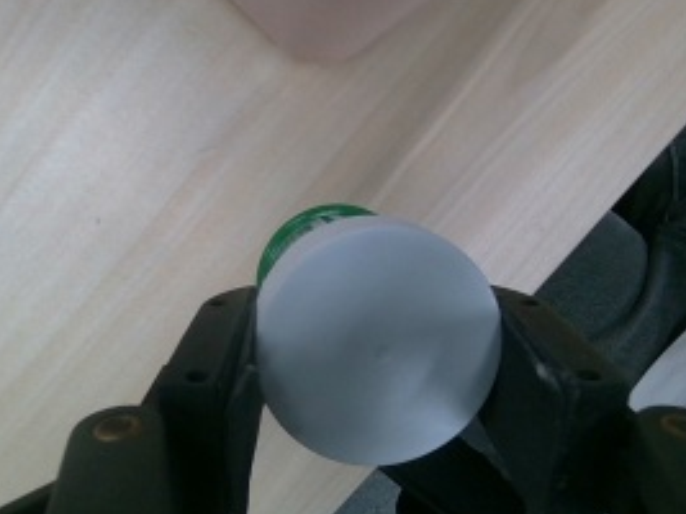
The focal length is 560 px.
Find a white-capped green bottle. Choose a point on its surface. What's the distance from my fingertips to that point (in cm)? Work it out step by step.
Where the fingertips would meet: pixel (363, 332), depth ≈ 11.4 cm
White-capped green bottle: pixel (378, 317), depth ≈ 8.9 cm
Forward = object depth − fingertip depth = 8.9 − 11.4 = -2.5 cm
Right of the fingertips ≈ 0.0 cm
Down from the fingertips ≈ -0.4 cm
Straight-line distance = √(forward² + right² + down²) = √((-2.5)² + 0.0² + (-0.4)²) = 2.5 cm
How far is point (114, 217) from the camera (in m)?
0.21
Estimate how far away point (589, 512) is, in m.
0.08
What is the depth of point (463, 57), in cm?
22.0
